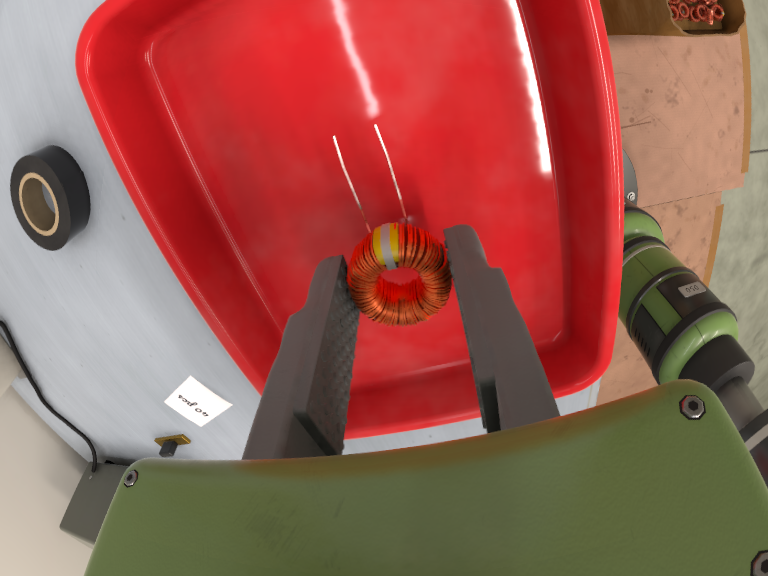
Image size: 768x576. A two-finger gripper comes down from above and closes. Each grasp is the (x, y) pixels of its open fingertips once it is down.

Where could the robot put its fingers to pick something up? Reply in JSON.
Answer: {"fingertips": [[31, 135], [80, 253]]}

